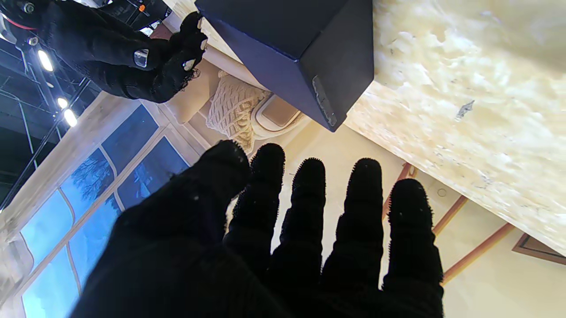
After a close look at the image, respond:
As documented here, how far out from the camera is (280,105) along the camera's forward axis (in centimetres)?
62.7

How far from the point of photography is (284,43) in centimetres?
17.2

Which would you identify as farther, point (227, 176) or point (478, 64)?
point (478, 64)

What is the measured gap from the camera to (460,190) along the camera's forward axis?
36.7cm

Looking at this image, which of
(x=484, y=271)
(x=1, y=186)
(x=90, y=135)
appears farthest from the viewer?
(x=1, y=186)

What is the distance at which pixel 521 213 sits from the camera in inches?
11.64

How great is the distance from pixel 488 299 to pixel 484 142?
261 mm

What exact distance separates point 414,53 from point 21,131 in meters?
4.539

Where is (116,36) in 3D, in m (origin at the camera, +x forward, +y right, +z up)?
(0.213, -0.147, 0.113)

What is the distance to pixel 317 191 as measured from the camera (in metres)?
0.129

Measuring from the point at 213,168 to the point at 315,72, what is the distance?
0.445 feet

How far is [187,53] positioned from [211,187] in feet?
0.701

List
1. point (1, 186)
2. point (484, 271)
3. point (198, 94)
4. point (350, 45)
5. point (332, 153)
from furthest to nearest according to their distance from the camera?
point (1, 186)
point (198, 94)
point (332, 153)
point (484, 271)
point (350, 45)

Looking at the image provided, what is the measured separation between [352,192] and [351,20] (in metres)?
0.133

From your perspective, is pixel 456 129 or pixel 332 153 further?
pixel 332 153

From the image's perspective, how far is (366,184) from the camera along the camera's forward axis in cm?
12.7

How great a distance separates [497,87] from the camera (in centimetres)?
16.7

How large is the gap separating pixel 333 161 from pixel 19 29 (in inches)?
18.95

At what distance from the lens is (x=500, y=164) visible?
0.790 ft

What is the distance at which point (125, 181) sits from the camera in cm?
72.3

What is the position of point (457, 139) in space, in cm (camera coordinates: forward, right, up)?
(25.8, 19.0, 2.5)

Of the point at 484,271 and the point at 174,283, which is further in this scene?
the point at 484,271

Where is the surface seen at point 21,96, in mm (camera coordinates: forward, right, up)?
(3178, -3492, 888)
